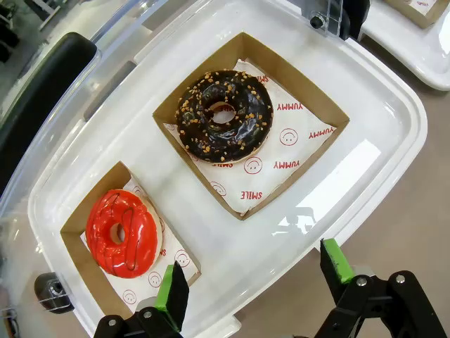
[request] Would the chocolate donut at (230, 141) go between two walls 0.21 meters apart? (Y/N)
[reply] Y
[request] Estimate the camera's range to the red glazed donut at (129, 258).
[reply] 0.229 meters
